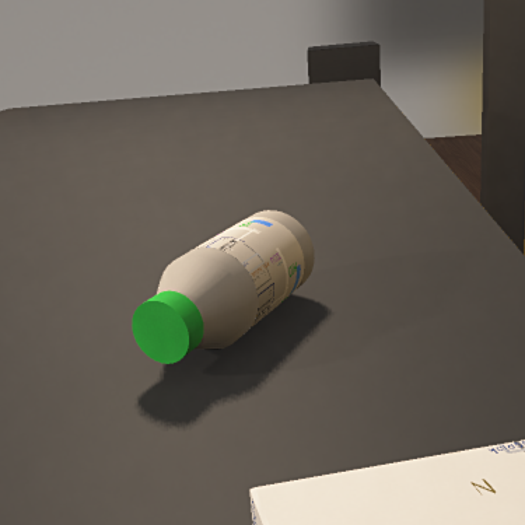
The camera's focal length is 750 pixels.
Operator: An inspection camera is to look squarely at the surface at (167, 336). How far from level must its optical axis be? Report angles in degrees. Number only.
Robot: 0
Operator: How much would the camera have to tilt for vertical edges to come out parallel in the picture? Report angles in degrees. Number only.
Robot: 18
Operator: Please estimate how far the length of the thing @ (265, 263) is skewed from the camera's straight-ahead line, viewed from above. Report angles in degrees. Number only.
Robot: 27
